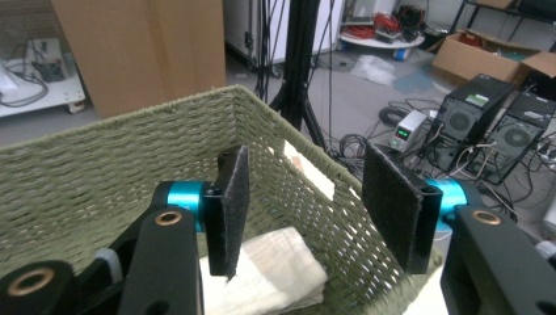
### Tell me if the basket @ x=99, y=171 is beyond 220mm from the camera.
a) No b) Yes
b)

### What's the distance from my viewpoint to the surface at x=146, y=62?
a) 1411mm b) 3042mm
a)

### In this picture, how far from the camera is the surface at x=349, y=15?
a) 541mm b) 1173mm c) 2545mm
c)

### Tell me the distance from the camera to the surface at x=441, y=93.
a) 4183mm b) 2098mm
b)

### I want to know how far the basket @ x=99, y=171 is from the surface at x=251, y=146.
a) 680mm b) 331mm c) 161mm d) 1396mm
c)

### Let me know whether the surface at x=42, y=34 is farther from the camera than 700mm.
a) Yes b) No
a)

